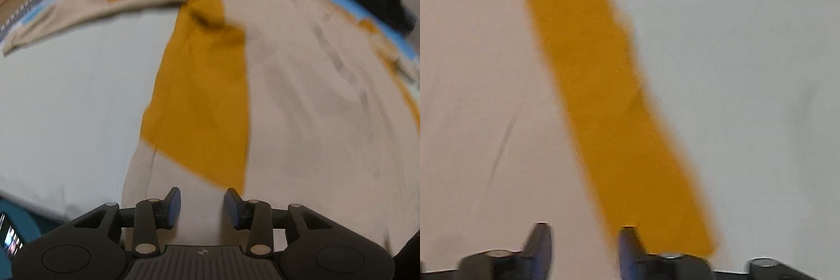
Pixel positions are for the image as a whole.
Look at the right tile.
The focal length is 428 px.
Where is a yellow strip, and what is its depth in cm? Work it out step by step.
Position in the image: (612, 106)
Opposite edges: (568, 126), (643, 93)
Size in the image = sqrt((643 - 568)**2 + (126 - 93)**2) = 82 px
Physical size ~ 5.7 cm
Distance from the camera = focal length * physical size / size in the image = 428 * 5.7 / 82 = 29.8 cm
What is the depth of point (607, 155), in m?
0.262
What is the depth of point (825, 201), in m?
0.251
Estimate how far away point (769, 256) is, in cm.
22.6
